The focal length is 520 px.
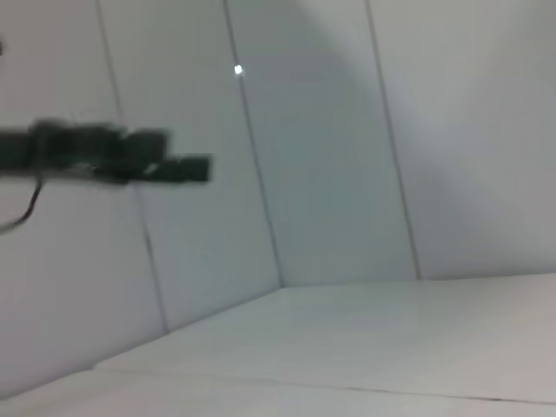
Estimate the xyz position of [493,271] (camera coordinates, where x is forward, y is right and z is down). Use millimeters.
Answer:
(1073, 425, 125)

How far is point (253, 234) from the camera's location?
1.35m

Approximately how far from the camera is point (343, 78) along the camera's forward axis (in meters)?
1.23

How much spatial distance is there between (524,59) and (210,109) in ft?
2.31

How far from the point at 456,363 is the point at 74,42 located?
91.3 cm

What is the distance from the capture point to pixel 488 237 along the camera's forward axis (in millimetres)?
1073

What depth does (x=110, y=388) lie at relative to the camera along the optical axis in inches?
30.92

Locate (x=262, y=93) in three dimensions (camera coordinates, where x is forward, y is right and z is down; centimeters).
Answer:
(137.0, -5.3, -30.3)

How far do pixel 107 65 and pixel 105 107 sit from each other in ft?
0.31

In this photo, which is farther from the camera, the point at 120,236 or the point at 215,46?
the point at 215,46

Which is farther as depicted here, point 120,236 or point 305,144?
point 305,144

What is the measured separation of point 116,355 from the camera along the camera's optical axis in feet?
3.30

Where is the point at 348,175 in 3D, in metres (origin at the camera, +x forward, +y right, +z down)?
(1.249, 0.156, -0.081)

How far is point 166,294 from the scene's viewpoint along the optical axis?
3.660 ft

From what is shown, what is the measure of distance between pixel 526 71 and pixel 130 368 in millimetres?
895

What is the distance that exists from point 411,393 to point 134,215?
0.71 meters

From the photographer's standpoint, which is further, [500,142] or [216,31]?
[216,31]

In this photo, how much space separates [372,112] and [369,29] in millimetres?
183

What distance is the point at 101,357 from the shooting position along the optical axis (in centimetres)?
98.2

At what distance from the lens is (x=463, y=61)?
3.511ft

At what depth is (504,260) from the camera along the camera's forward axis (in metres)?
1.06
